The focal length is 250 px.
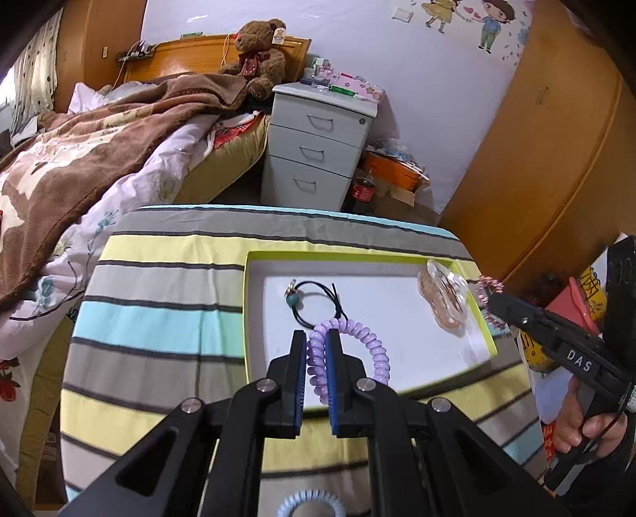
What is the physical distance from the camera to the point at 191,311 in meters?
0.212

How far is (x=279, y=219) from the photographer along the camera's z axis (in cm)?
32.4

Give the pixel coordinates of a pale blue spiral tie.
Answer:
(306, 505)

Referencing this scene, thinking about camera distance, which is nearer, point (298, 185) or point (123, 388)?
point (123, 388)

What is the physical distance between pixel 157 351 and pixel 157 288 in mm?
71

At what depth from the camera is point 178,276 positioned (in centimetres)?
23.2

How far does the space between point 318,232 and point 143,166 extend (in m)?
0.479

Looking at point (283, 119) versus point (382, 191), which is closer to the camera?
point (283, 119)

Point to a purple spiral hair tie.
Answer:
(373,346)

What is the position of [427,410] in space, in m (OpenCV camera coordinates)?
(0.035, 0.043, 0.062)

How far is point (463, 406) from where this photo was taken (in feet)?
0.680

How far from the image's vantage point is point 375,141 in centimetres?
115.1

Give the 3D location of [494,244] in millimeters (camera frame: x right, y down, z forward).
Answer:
(691, -112, 751)

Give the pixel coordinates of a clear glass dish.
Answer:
(443, 294)

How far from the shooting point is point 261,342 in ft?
0.690

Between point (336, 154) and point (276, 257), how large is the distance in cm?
79.2

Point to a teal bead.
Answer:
[293,300]

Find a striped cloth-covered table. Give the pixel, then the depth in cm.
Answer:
[159,318], 19.8 cm

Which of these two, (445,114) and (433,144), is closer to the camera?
(445,114)

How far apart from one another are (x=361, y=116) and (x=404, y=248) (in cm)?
66.1

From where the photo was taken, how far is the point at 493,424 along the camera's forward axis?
0.194 m

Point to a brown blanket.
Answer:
(99,159)

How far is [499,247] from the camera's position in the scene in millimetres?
710
